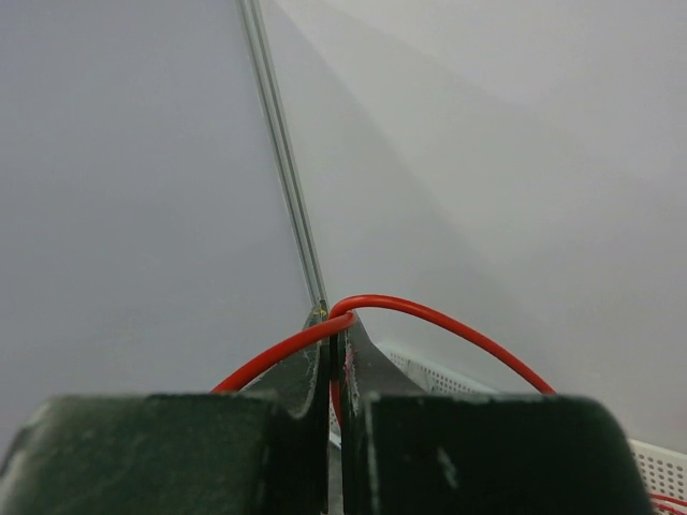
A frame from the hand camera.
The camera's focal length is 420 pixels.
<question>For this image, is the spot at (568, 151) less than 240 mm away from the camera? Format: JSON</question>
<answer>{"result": false}</answer>
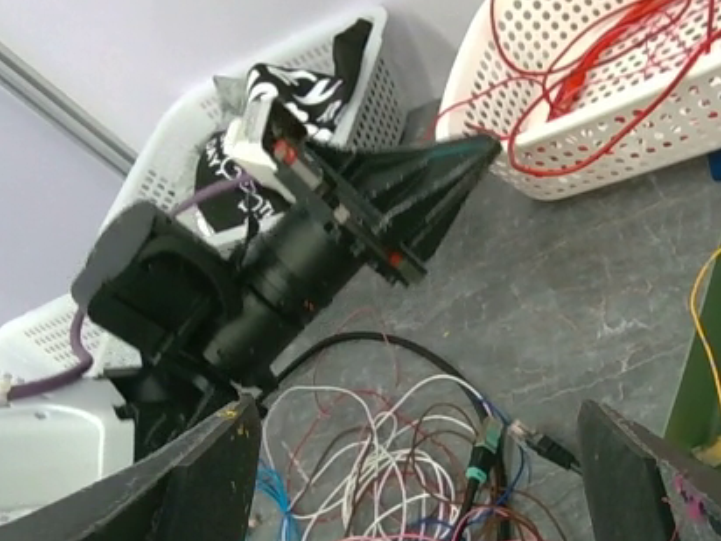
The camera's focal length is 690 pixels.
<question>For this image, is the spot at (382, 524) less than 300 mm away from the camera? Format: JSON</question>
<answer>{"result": false}</answer>
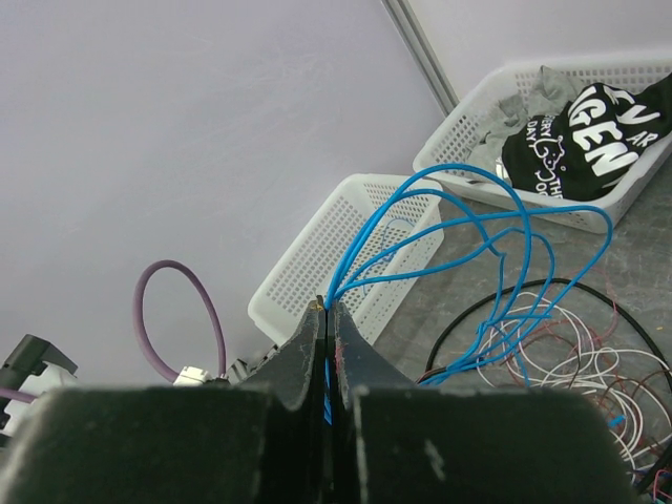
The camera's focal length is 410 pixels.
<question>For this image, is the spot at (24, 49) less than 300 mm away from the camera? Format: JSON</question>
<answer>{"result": false}</answer>
